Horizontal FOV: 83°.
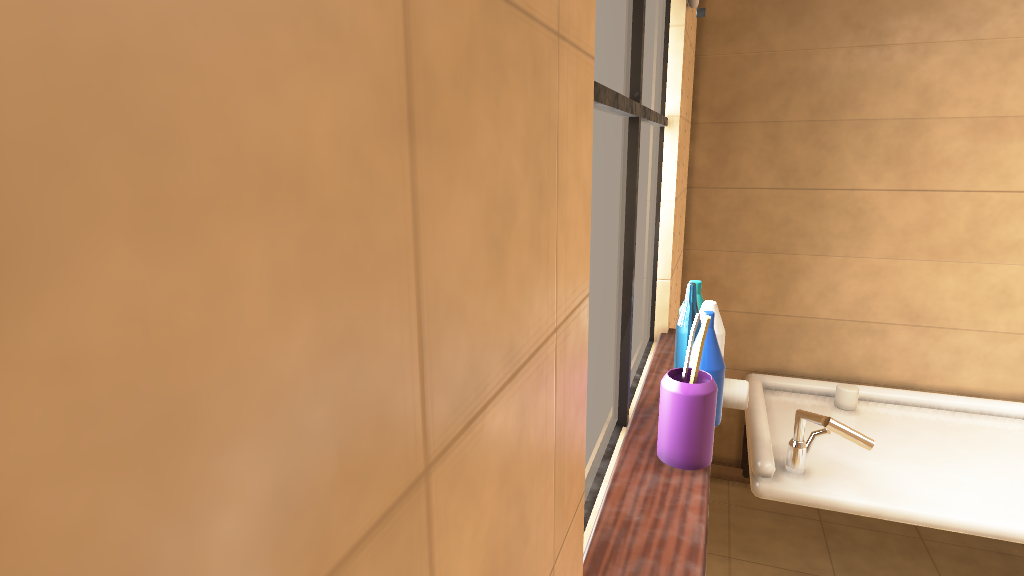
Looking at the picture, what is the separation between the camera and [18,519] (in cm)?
14.5

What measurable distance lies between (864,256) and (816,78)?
820 millimetres

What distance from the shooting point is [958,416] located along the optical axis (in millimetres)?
2521

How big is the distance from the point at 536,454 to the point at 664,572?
1.827 feet

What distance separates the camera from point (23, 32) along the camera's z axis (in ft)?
0.456

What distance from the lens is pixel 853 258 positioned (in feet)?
8.703

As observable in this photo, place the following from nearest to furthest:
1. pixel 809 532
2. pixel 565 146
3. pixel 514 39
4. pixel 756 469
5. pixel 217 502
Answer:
pixel 217 502
pixel 514 39
pixel 565 146
pixel 756 469
pixel 809 532

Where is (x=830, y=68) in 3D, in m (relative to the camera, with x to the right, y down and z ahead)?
(1.375, -0.948, 2.520)

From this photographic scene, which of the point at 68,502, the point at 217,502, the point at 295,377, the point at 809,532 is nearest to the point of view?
the point at 68,502

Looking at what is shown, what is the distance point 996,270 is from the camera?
8.142 feet

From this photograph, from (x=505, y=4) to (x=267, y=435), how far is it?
34.6 centimetres

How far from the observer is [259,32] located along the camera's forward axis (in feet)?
0.684

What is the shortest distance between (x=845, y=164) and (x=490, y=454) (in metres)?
2.675

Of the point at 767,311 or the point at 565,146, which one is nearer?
the point at 565,146

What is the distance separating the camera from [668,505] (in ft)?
3.863

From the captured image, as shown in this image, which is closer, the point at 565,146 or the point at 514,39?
the point at 514,39

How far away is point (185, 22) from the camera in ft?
0.590

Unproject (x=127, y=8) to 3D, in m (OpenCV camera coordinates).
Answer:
(-0.107, -0.078, 0.162)

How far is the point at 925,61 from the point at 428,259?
9.370ft

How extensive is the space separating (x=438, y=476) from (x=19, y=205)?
0.284m

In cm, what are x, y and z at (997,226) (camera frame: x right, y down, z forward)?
(203.5, -25.8, 244.6)

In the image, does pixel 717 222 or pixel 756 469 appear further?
pixel 717 222

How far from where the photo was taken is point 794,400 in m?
2.694
